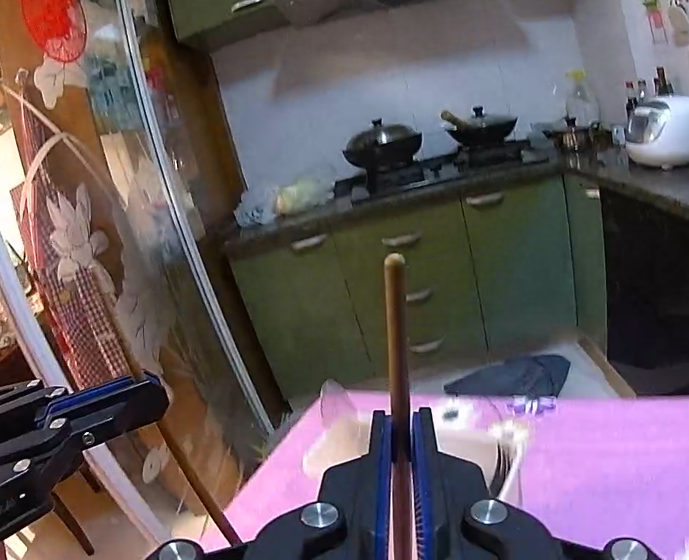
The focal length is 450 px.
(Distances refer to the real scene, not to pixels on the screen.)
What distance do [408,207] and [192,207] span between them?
0.780 metres

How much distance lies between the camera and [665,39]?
1.248m

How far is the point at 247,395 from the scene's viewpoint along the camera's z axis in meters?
1.585

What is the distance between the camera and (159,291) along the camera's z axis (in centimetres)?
118.2

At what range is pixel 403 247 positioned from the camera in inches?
63.87

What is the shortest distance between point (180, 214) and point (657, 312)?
1477mm

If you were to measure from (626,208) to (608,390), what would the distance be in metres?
0.734

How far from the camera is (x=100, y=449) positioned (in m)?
0.735

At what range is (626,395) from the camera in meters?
1.333

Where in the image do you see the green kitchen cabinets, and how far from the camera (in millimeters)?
(441,255), 1626 millimeters

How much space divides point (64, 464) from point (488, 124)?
1.772m

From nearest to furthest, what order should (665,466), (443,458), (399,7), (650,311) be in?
(443,458) < (665,466) < (650,311) < (399,7)

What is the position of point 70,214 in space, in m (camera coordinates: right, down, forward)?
(-0.600, -0.153, 0.851)

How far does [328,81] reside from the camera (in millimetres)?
1958

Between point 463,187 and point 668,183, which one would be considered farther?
point 463,187

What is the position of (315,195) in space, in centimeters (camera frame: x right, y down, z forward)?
(-12.1, -34.2, 182.3)

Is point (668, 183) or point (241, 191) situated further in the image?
point (241, 191)

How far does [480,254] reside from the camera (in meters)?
1.619
